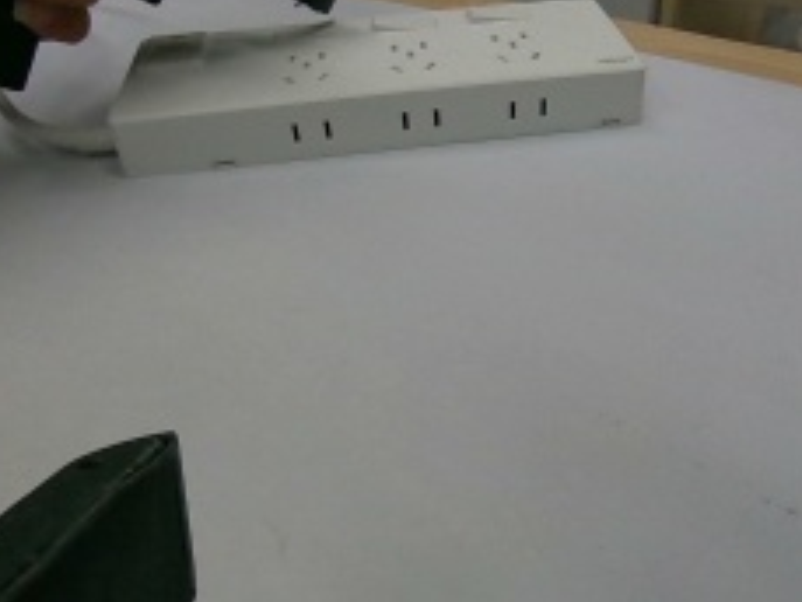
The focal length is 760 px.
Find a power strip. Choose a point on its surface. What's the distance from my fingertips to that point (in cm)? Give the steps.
Where the fingertips would meet: at (531, 453), depth ≈ 11.2 cm
Power strip: at (376, 85), depth ≈ 30.0 cm
Ahead = object depth − fingertip depth = 30.0 − 11.2 = 18.8 cm
Right of the fingertips ≈ -4.6 cm
Down from the fingertips ≈ -13.4 cm
Total distance = √(ahead² + right² + down²) = √(18.8² + (-4.6)² + (-13.4)²) = 23.5 cm
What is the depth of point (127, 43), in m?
0.415
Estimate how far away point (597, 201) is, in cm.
27.8
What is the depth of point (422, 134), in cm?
31.0
